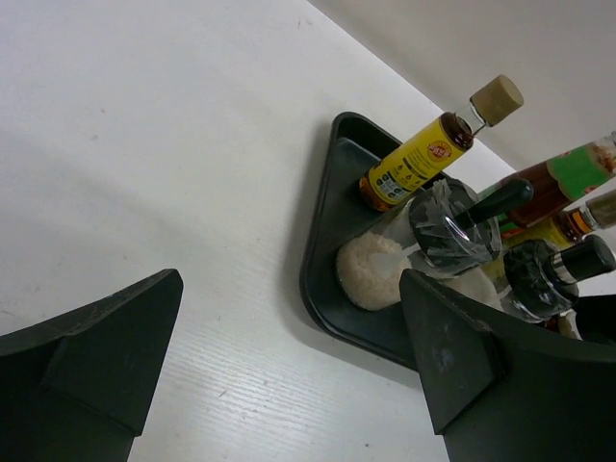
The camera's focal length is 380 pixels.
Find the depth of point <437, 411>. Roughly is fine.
0.11 metres.
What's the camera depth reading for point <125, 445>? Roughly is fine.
0.11 metres.
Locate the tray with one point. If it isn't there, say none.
<323, 289>
